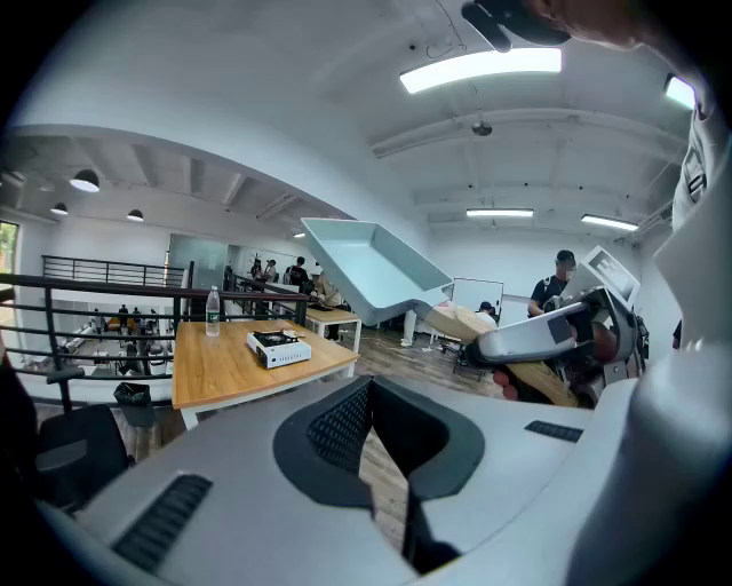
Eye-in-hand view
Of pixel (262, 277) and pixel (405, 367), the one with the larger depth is pixel (262, 277).
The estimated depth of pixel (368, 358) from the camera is 2.73 meters.
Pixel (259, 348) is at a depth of 0.77 meters.
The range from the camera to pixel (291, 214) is 5.33 meters.
